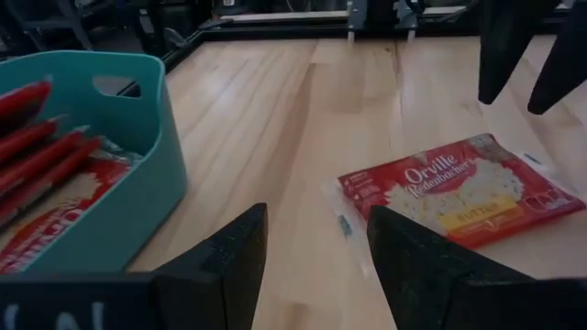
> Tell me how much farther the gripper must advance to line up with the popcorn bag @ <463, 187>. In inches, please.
About 5.4 in along the axis.
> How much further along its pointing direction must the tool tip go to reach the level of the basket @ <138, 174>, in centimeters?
About 9.7 cm along the axis.
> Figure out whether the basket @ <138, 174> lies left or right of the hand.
Left!
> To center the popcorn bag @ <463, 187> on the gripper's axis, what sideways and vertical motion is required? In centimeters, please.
Shift 13.4 cm to the right and 4.7 cm down.
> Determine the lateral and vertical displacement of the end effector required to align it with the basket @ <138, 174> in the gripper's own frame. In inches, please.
Aligning the claw with the basket @ <138, 174> in the tool frame takes 4.8 in to the left and 0.8 in down.
